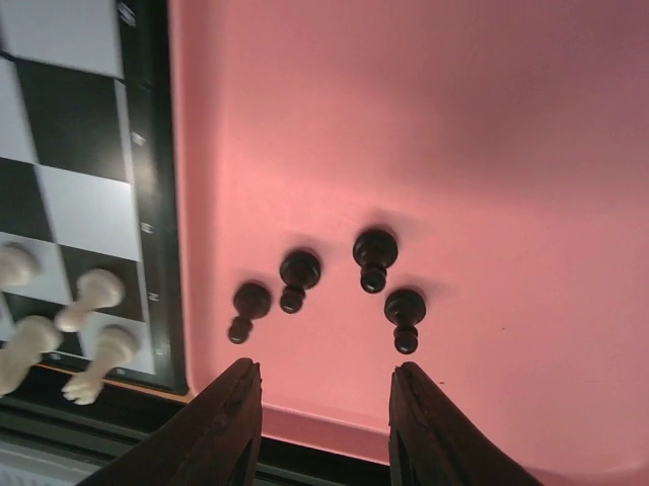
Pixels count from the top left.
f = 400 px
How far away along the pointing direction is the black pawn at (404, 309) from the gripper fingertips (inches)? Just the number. 2.0
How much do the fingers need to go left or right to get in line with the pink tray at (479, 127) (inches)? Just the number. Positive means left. -1.7
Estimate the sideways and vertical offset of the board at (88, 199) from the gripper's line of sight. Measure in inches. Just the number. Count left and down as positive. +3.2, -1.1
